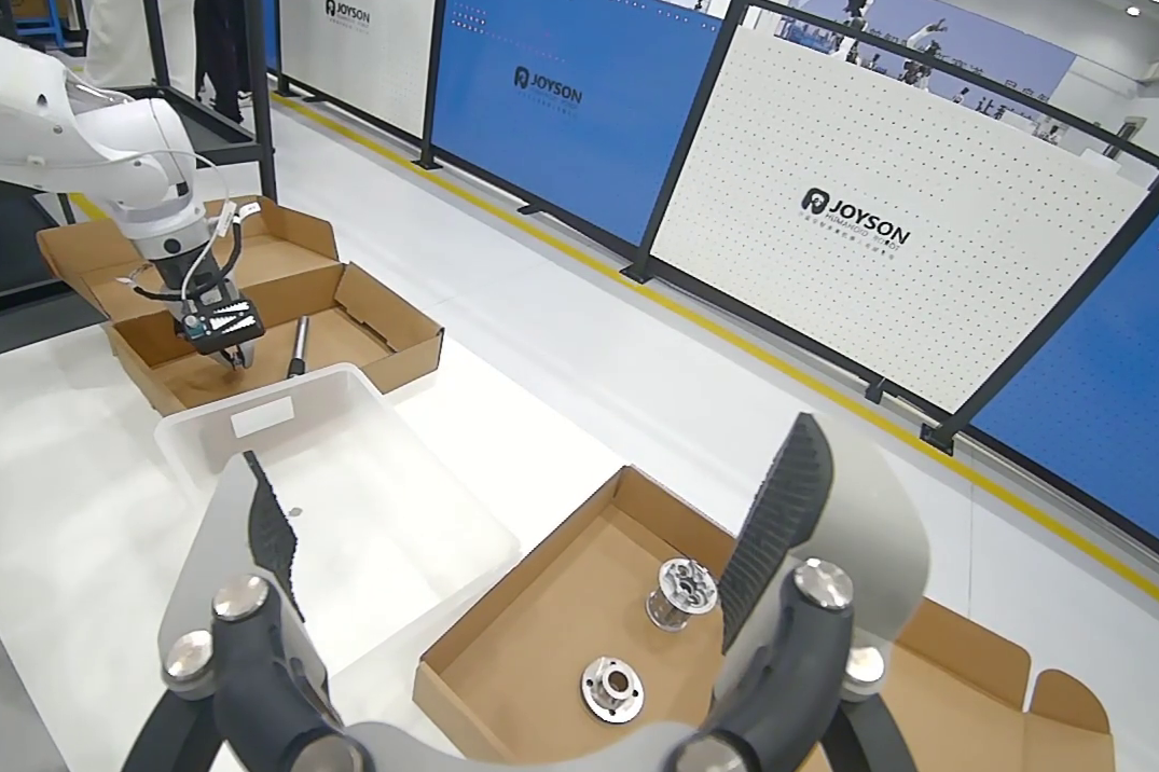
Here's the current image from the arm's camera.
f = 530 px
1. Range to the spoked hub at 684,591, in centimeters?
approx. 49.3 centimeters
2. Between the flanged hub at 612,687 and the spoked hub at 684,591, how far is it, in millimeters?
approx. 106 millimeters
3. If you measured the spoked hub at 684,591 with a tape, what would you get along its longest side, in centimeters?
approx. 7.2 centimeters
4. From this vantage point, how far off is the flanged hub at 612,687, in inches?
approx. 18.1 inches
